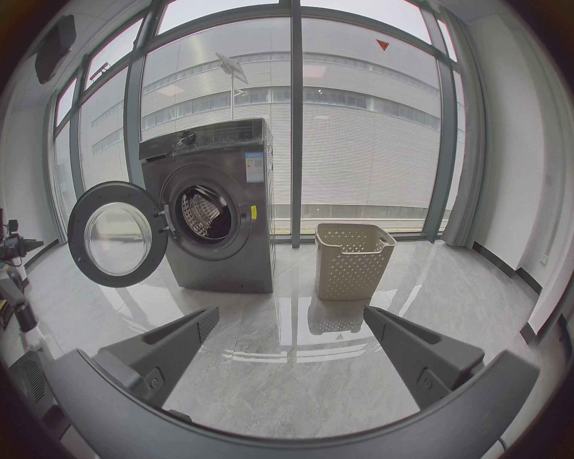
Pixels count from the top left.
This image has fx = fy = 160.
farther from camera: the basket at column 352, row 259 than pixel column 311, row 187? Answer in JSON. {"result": false}
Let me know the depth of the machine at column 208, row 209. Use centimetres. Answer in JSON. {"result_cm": 65.2}
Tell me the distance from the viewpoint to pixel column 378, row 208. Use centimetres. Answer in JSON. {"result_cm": 127.7}
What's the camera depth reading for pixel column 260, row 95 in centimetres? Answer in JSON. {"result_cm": 91.3}
